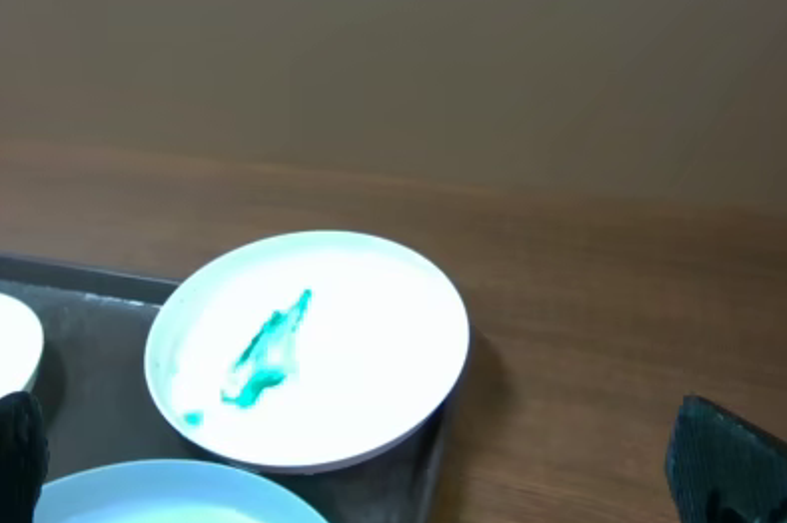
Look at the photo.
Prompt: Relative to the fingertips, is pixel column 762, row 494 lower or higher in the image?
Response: Lower

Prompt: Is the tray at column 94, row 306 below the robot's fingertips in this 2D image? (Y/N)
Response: N

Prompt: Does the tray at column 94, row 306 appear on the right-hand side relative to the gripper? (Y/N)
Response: N

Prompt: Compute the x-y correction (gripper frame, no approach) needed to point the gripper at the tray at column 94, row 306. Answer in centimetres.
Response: 18.4 centimetres left, 19.0 centimetres down

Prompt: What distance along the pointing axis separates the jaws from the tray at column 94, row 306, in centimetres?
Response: About 30.0 centimetres

